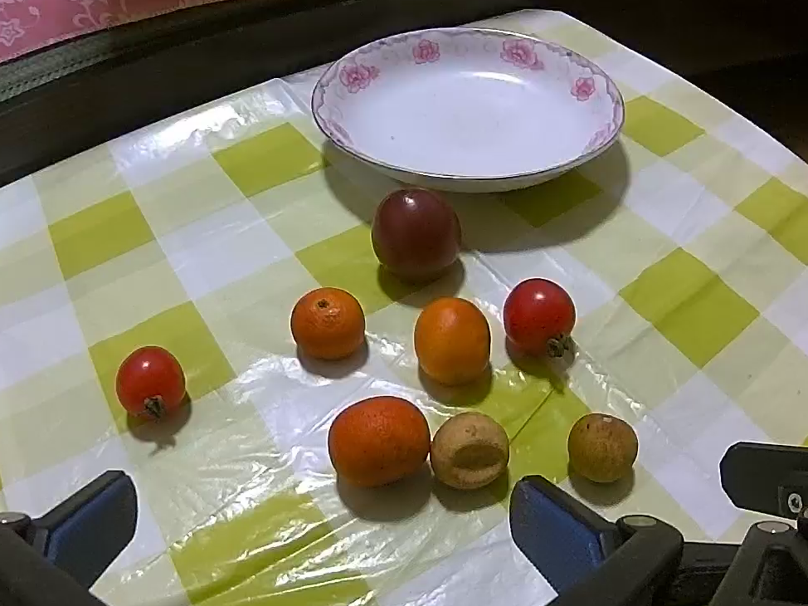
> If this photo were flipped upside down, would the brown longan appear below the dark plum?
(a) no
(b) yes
(a) no
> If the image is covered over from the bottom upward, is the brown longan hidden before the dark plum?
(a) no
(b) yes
(b) yes
